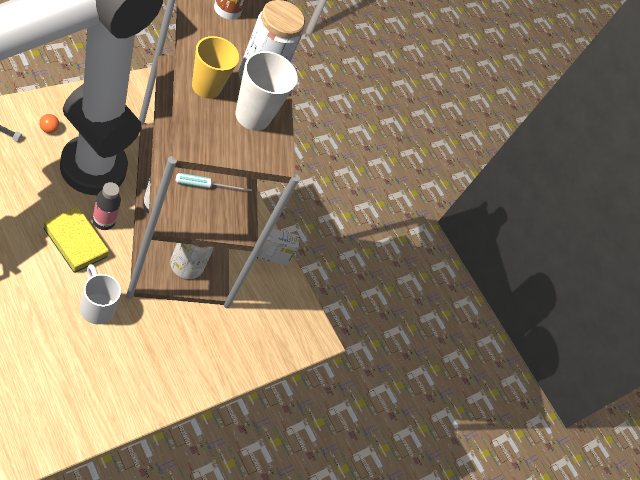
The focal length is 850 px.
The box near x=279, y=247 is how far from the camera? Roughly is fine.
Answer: roughly 6 feet
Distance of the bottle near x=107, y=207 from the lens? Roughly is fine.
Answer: roughly 5 feet
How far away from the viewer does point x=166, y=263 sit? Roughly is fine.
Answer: roughly 6 feet
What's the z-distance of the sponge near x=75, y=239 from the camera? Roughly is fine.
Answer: roughly 5 feet
